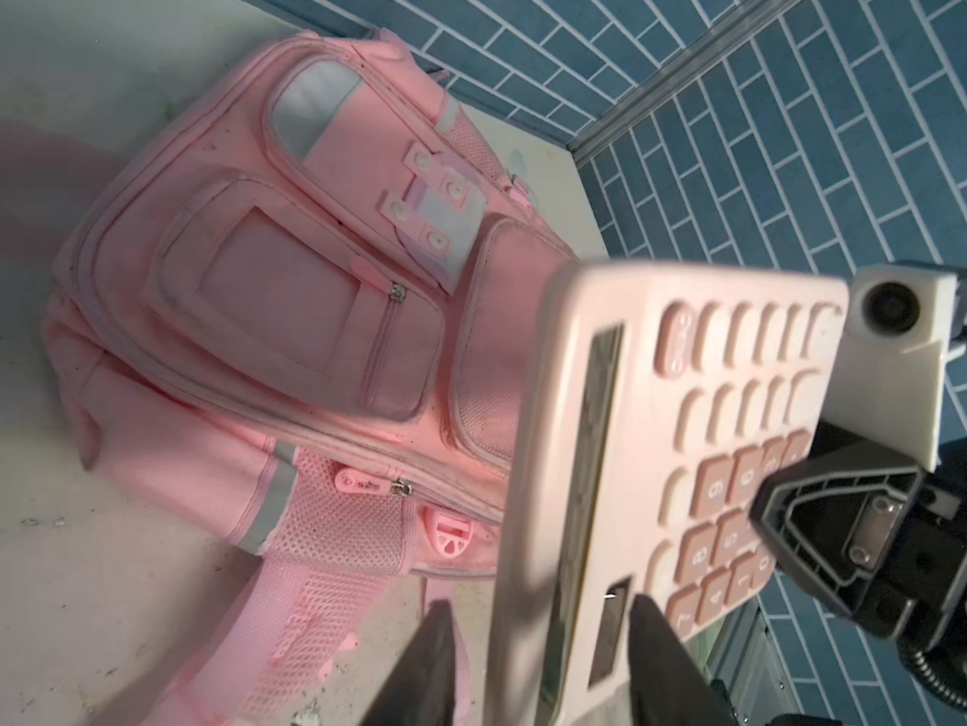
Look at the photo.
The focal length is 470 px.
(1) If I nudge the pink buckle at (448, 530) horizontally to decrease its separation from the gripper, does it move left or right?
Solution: right
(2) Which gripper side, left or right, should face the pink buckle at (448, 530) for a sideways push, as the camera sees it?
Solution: left
